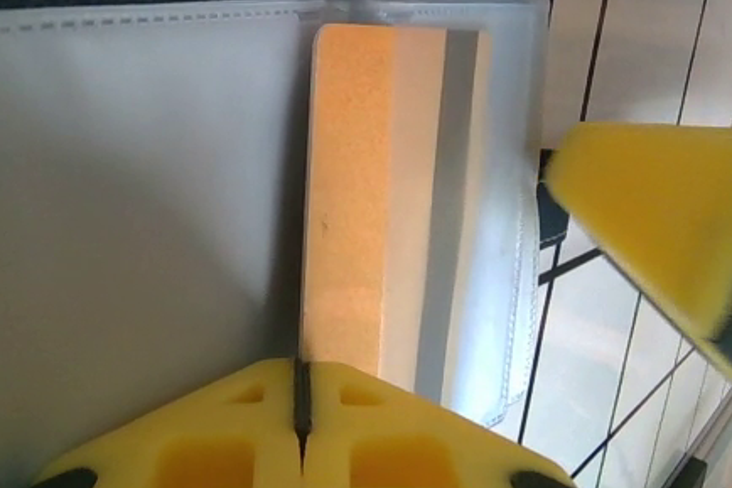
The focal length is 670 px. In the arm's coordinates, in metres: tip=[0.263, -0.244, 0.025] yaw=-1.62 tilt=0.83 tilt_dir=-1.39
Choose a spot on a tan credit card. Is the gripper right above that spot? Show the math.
Tan credit card: at (371, 200)
Going straight down, the gripper lands at: (267, 374)
Error right in the image: about 0.015 m
Error up in the image: about 0.025 m
Image right, in the arm's axes = (cos(yaw), sin(yaw)) = (cos(-1.62), sin(-1.62)) = (-0.049, -0.999)
Image up, in the arm's axes = (-sin(yaw), cos(yaw)) = (0.999, -0.049)
Move = error right * image right + error up * image up = 0.015 * (-0.049, -0.999) + 0.025 * (0.999, -0.049) = (0.024, -0.016) m
New position = tip + move = (0.263, -0.244) + (0.024, -0.016) = (0.287, -0.260) m
Distance to move = sqrt(0.024^2 + (-0.016)^2) = 0.029 m
Lined up (within 0.02 m)? 0.029 >= 0.02, so no
